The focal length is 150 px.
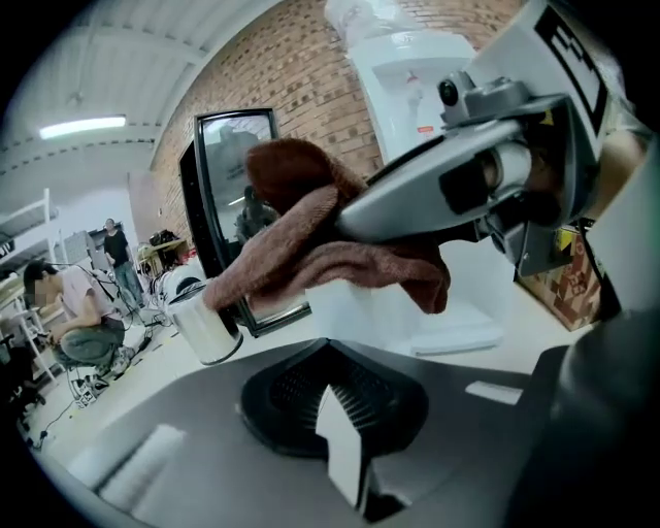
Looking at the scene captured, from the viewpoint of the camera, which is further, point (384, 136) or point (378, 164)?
point (378, 164)

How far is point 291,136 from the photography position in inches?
27.45

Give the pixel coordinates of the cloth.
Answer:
[310,232]

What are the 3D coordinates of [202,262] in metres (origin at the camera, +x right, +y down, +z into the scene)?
(-0.723, -0.007, 0.742)

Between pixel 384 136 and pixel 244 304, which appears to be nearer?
pixel 384 136

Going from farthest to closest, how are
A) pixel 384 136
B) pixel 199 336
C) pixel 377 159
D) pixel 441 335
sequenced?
1. pixel 377 159
2. pixel 199 336
3. pixel 441 335
4. pixel 384 136

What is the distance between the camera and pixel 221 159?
503mm

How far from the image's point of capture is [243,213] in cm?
59.2

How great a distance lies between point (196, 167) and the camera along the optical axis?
459mm

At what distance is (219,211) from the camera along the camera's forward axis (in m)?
0.53

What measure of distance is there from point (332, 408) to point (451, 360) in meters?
0.34

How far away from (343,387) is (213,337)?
71.4 cm

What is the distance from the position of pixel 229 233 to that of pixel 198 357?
22.53 inches

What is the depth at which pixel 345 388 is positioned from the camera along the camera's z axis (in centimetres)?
6.7

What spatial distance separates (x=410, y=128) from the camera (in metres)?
0.24

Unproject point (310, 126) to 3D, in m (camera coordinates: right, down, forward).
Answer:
(-0.098, -0.706, 0.644)

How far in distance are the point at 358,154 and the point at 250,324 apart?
35.88 inches

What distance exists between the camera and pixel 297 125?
2.178ft
